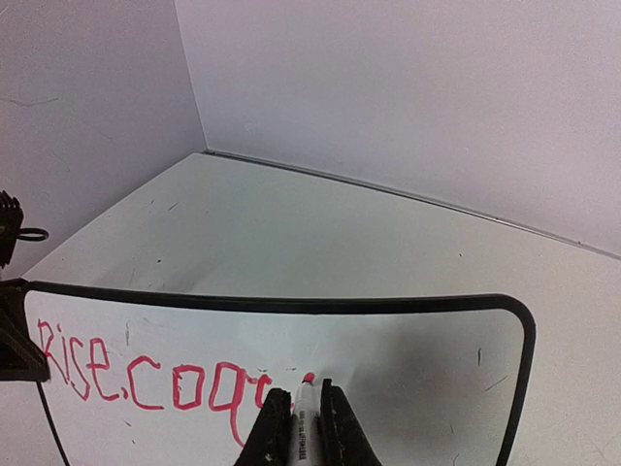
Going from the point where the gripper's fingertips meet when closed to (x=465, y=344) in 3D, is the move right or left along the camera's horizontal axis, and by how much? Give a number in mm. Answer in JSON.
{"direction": "right", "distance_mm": 64}

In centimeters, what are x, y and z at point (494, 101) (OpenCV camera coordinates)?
(27.0, -18.6, 39.5)

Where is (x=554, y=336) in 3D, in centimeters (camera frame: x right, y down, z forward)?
(28.1, 11.5, 28.9)

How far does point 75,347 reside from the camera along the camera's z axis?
159 mm

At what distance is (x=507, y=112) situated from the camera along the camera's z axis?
39.1 centimetres

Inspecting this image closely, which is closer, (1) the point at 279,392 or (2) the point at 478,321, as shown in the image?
(1) the point at 279,392

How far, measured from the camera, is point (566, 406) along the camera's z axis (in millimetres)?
226

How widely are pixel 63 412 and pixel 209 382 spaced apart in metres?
0.14

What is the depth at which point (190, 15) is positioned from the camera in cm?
58.6

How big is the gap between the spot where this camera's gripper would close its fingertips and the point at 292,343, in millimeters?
40

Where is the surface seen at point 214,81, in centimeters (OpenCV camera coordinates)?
(-19.3, -33.3, 66.6)

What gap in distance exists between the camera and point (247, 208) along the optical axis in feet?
1.81

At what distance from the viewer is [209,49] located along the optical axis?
618mm

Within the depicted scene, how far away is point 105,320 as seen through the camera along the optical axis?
15.2 centimetres

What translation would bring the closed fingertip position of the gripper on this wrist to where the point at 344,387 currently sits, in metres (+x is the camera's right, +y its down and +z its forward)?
(0.015, 0.014, 0.036)

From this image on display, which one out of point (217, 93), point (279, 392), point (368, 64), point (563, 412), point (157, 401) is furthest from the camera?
point (217, 93)

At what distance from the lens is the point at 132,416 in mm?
154

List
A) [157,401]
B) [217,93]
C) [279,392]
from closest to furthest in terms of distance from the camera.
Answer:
1. [279,392]
2. [157,401]
3. [217,93]

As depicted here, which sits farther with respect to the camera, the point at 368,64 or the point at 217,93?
the point at 217,93

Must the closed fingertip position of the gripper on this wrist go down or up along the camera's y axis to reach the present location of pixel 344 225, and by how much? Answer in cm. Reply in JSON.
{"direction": "up", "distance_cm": 6.2}

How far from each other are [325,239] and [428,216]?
16.2 cm

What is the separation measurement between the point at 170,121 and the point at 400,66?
1.687ft

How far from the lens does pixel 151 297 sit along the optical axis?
145 mm

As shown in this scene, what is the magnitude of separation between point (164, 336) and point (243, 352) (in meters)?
0.04

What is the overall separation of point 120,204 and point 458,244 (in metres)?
0.62

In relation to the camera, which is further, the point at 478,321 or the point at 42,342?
the point at 42,342

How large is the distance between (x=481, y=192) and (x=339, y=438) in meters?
0.52
